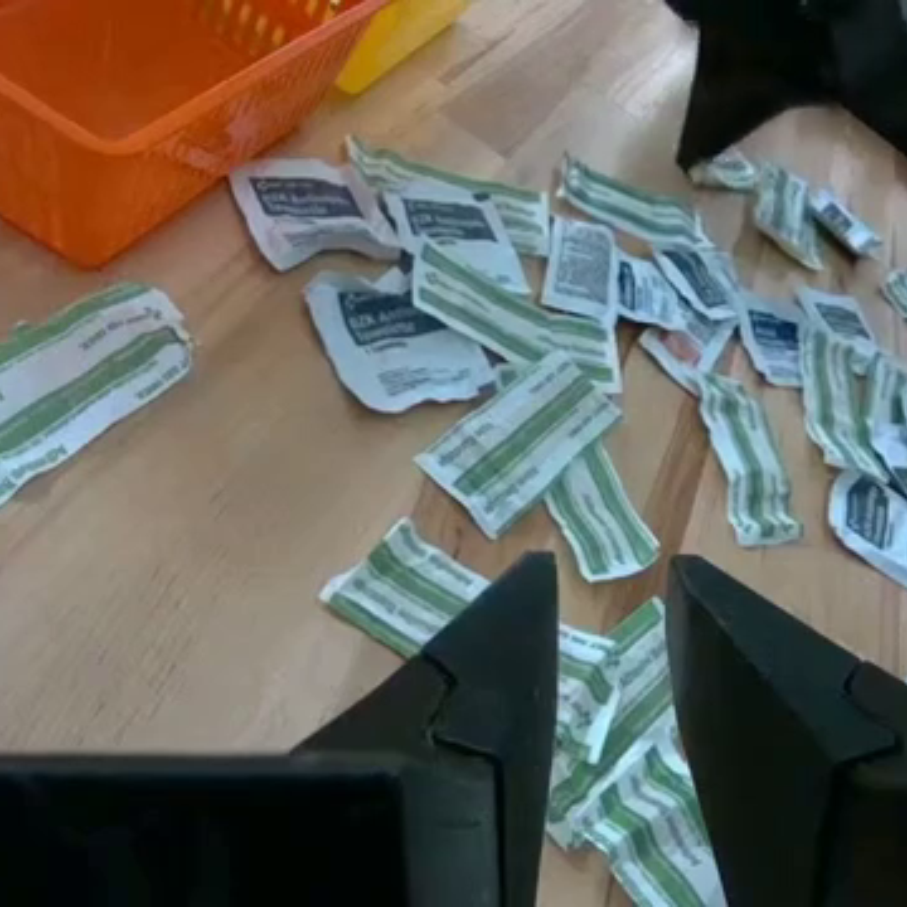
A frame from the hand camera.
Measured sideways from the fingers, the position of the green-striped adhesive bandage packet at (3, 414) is 143 mm to the left.
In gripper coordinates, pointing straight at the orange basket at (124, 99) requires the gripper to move up.
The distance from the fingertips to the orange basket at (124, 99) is 267 mm.
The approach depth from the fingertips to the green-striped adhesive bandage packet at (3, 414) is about 95 mm.
